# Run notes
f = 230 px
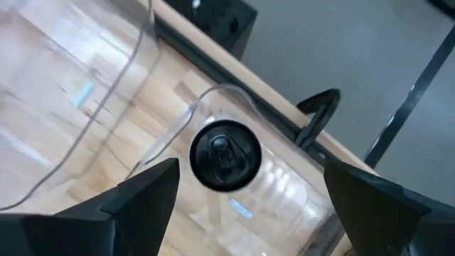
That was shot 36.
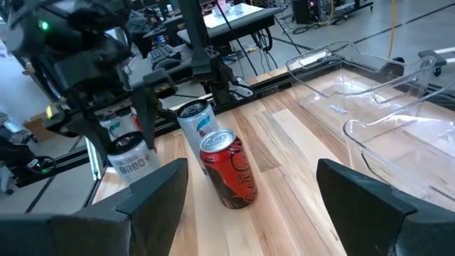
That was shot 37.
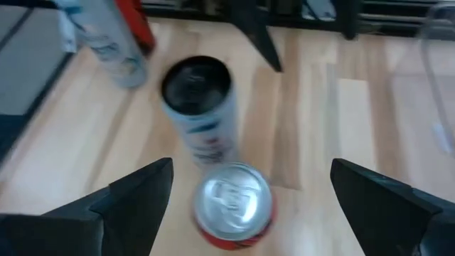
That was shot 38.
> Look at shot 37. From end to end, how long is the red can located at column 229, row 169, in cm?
about 12.6 centimeters
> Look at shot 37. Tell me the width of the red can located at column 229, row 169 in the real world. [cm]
about 5.9 centimeters
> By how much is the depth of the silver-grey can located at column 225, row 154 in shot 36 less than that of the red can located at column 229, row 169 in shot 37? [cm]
15.0 centimeters
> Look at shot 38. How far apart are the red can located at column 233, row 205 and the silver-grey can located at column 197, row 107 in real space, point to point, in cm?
about 7.4 centimeters
